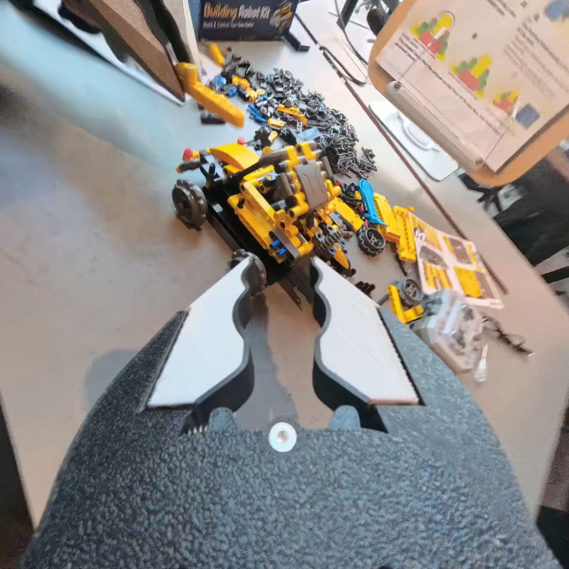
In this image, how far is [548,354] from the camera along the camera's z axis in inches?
14.99

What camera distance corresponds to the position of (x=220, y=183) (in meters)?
0.213

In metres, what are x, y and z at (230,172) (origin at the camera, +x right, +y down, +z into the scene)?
(-0.048, -0.099, 0.211)

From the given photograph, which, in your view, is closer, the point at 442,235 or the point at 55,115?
the point at 55,115

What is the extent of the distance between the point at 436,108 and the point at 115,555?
0.574m

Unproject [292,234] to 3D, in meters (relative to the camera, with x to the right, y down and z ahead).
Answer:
(0.006, -0.039, 0.189)

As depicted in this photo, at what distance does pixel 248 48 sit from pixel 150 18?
1.105 feet

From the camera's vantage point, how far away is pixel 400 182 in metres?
0.427

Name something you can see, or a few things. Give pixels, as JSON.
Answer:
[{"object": "dark wheel", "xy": [259, 274]}]

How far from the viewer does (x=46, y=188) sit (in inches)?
7.38

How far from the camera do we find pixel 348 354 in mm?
76

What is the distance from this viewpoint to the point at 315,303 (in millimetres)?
112

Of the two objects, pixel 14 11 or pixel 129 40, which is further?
pixel 14 11

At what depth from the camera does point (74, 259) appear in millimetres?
176

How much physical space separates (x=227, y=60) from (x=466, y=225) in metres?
0.503

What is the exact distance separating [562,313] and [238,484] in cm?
69.0

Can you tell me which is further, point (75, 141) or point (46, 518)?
point (75, 141)

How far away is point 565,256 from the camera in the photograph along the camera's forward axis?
2.577 metres
